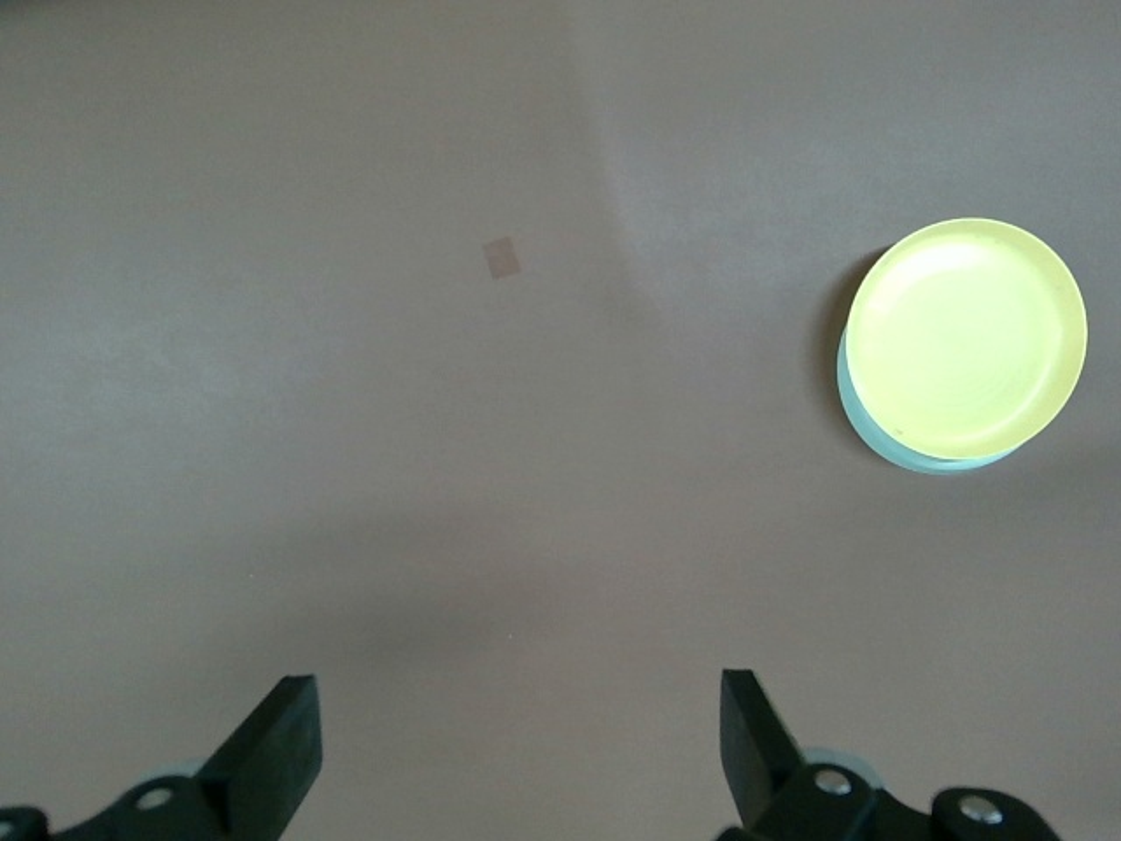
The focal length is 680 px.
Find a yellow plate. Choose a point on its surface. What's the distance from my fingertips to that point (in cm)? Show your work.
Where the fingertips would meet: pixel (523, 684), depth ~ 16.4 cm
Yellow plate: pixel (967, 319), depth ~ 53.2 cm
Ahead = object depth - fingertip depth = 53.2 - 16.4 = 36.8 cm
Right of the fingertips ~ 32.7 cm
Down from the fingertips ~ -14.8 cm
Distance = sqrt(ahead**2 + right**2 + down**2) = sqrt(36.8**2 + 32.7**2 + (-14.8)**2) = 51.4 cm
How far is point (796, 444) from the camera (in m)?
0.560
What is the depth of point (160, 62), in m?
0.536
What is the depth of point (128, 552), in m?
0.577
